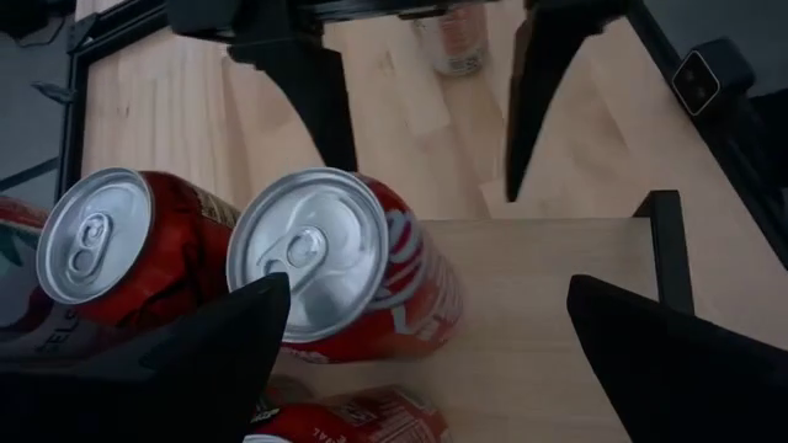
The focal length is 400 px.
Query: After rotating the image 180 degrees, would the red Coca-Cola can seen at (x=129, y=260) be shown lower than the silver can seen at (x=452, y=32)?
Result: no
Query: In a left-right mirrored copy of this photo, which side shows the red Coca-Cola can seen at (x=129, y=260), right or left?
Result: right
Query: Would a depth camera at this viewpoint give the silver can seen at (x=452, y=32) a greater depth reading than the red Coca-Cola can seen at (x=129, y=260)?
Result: yes
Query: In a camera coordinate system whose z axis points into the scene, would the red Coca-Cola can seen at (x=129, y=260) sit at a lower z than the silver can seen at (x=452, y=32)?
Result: yes
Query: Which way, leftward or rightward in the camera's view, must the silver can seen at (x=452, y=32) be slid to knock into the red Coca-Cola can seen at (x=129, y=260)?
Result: leftward
